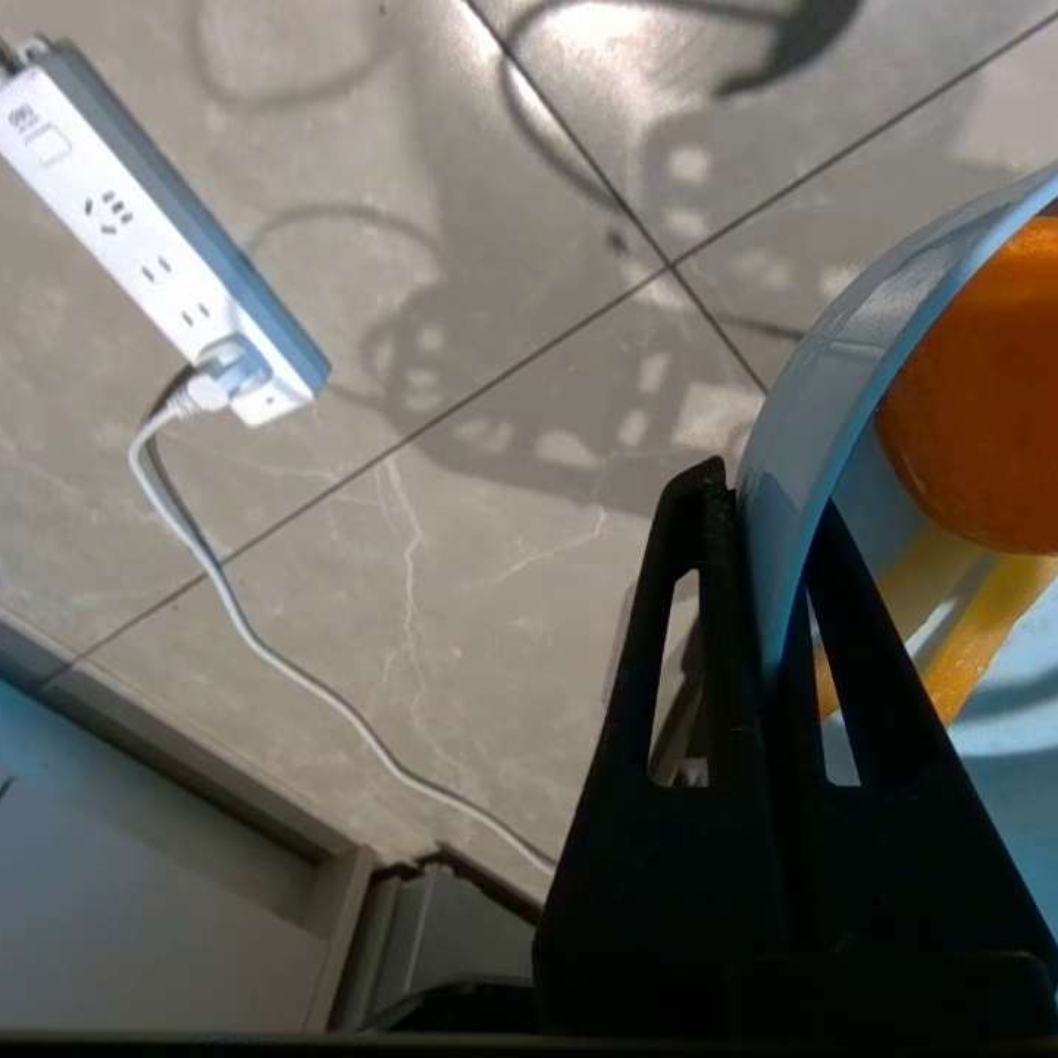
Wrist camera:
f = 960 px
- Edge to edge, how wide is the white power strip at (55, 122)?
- Edge to edge, the white power strip at (55, 122) spans 6.4 centimetres.
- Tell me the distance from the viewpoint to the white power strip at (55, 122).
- Relative to the camera, the white power strip at (55, 122) sits at a depth of 47.5 centimetres.
